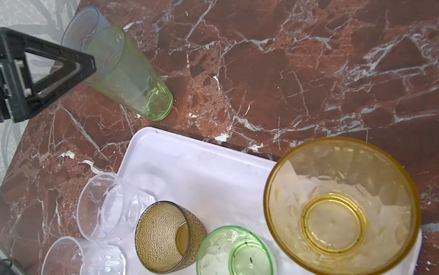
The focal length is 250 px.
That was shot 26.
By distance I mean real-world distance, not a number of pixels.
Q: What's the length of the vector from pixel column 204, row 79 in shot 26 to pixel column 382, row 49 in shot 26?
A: 9 inches.
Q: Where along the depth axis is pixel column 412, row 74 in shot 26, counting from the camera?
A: 13 inches.
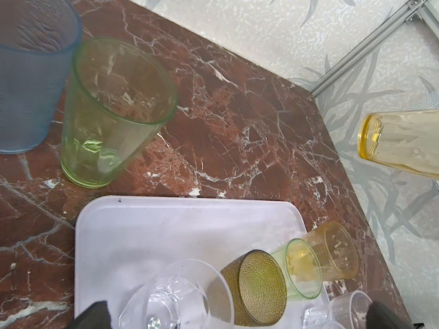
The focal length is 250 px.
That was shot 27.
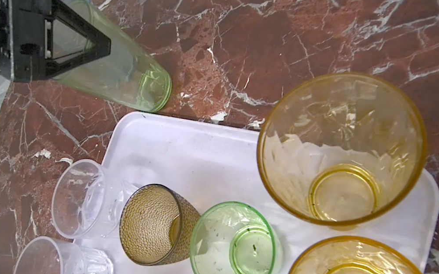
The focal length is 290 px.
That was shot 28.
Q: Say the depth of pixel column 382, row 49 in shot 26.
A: 14 inches.
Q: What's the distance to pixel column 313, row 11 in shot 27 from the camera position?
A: 26 inches.
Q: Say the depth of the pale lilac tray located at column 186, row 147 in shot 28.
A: 15 inches.
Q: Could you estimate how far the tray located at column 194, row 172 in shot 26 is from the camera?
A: 15 inches.
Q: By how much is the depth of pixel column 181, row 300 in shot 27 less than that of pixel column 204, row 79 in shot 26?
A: 6 inches.
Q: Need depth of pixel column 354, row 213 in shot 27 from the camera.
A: 26 inches.
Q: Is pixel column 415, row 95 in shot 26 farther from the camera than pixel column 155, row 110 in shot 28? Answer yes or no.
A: No.
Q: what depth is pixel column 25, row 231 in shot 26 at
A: 18 inches.
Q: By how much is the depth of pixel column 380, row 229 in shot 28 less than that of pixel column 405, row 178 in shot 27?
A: 16 inches.
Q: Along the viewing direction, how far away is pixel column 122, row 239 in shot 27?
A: 12 inches.
